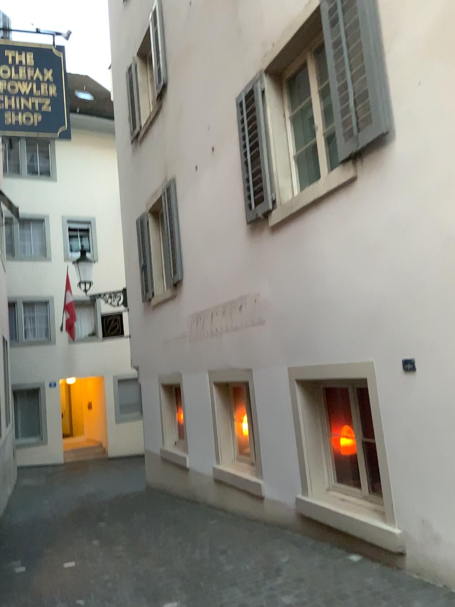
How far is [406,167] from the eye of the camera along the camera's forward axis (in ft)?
11.2

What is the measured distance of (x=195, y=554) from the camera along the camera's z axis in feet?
15.1

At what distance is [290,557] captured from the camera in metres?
4.17

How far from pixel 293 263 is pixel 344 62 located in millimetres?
1682

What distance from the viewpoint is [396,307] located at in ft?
11.8

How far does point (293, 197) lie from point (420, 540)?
288 cm

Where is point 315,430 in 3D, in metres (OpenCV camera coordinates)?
(0.80, 1.15, 4.78)

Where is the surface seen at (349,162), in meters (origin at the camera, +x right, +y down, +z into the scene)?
(0.93, -1.06, 3.94)

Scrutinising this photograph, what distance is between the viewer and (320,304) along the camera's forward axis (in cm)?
438

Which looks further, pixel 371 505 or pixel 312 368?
pixel 312 368

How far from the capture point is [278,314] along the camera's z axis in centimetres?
491

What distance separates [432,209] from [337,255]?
1.02 m

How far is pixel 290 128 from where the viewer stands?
192 inches

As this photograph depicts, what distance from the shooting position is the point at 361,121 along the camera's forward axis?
12.2 ft

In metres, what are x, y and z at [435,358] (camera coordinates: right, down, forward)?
(1.30, 0.34, 3.27)

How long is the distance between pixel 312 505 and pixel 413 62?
3.53 m

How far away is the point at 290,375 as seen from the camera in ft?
16.0

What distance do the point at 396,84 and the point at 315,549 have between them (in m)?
3.59

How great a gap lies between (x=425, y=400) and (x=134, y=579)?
2.67m
